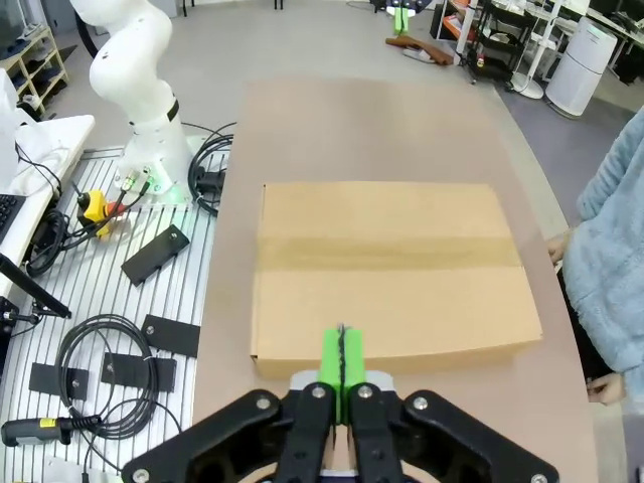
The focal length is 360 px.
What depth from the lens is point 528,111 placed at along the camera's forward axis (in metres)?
2.37

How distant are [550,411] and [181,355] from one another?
24.66 inches

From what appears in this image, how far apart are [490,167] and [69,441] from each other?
3.229 feet

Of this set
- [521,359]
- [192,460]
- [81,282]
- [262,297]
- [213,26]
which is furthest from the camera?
[213,26]

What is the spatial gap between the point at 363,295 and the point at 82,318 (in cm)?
59.3

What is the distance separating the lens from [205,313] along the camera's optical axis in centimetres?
49.5

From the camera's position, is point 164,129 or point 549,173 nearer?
point 164,129

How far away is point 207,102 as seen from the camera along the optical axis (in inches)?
85.69

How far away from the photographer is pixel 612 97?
9.396ft

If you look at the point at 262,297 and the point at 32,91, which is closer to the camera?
the point at 262,297

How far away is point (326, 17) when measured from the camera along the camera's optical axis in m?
3.03

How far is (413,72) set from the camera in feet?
8.18

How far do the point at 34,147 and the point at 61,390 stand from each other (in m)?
0.74

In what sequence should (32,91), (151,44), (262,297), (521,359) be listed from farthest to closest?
(32,91) → (151,44) → (521,359) → (262,297)

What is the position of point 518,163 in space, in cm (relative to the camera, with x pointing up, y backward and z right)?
(55.4, -200.9, 124.7)

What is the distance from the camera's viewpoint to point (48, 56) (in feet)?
6.80

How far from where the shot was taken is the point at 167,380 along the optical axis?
0.56 meters

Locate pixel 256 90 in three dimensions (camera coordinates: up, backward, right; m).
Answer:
(0.382, -0.789, -0.159)

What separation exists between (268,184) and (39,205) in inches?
25.78

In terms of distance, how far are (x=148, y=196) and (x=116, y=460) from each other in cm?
57.8

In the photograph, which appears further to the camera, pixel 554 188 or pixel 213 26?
pixel 213 26

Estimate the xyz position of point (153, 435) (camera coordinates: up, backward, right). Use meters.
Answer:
(-0.323, -0.522, -0.296)

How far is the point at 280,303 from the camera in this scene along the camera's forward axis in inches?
15.68
